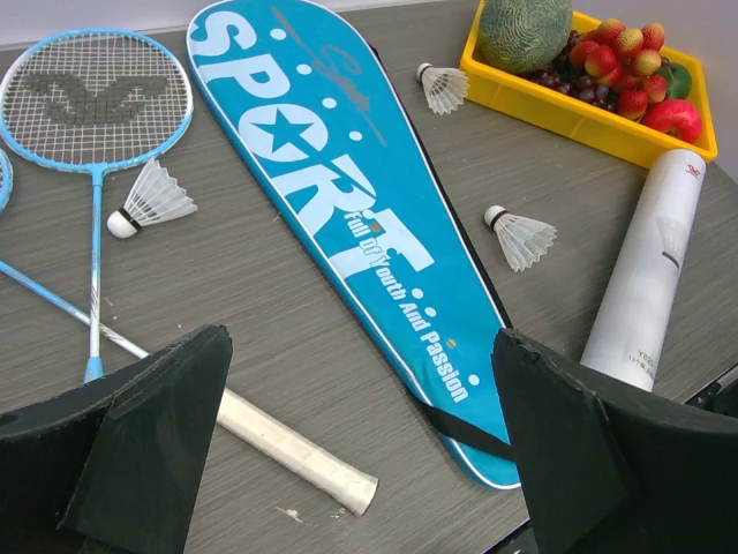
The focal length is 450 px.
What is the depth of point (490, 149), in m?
0.61
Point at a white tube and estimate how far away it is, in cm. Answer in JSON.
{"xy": [629, 329], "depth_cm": 43.3}
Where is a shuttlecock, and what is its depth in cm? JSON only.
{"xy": [157, 201], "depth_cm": 42.3}
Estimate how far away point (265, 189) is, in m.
0.49
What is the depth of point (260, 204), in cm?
48.6
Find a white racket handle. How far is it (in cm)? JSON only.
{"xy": [349, 485], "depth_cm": 34.8}
